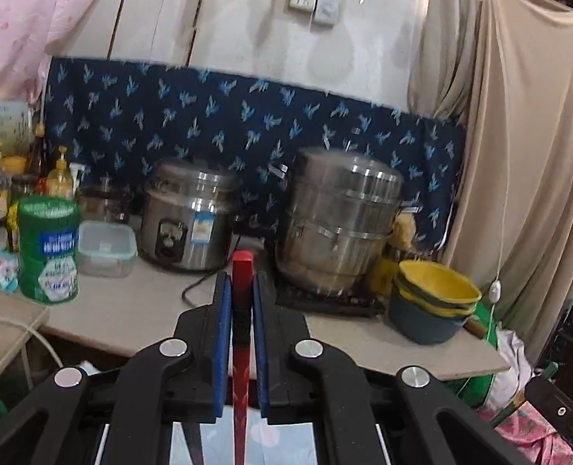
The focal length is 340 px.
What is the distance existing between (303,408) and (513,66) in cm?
128.7

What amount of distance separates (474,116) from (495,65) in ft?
0.661

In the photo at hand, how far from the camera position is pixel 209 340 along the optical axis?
0.088 metres

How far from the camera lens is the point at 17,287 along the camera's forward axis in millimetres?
502

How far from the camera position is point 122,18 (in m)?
0.902

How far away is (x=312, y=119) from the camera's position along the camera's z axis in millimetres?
1012

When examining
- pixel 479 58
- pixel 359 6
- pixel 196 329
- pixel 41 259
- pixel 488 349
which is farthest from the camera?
pixel 359 6

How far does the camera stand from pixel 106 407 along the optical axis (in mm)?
64

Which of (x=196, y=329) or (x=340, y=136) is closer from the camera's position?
(x=196, y=329)

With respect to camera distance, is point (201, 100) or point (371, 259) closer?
point (371, 259)

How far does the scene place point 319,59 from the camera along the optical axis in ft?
3.505

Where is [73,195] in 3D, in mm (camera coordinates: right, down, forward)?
(-601, -94, 838)

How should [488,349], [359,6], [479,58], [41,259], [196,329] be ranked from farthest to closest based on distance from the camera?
[359,6]
[479,58]
[488,349]
[41,259]
[196,329]

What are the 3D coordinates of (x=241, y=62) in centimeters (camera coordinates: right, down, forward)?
(-14.0, -55.9, 103.0)

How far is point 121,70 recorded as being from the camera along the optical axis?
876 mm

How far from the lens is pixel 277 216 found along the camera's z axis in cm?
114.1

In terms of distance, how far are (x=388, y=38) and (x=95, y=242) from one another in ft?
3.824

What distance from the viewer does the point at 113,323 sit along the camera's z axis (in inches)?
22.20

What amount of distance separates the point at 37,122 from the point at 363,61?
116.0 centimetres

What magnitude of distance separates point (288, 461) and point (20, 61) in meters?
1.124

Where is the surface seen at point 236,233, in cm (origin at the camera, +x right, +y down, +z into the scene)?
(-16.9, 0.2, 115.5)

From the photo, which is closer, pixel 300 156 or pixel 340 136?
pixel 300 156

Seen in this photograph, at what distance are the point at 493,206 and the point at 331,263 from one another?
0.678m
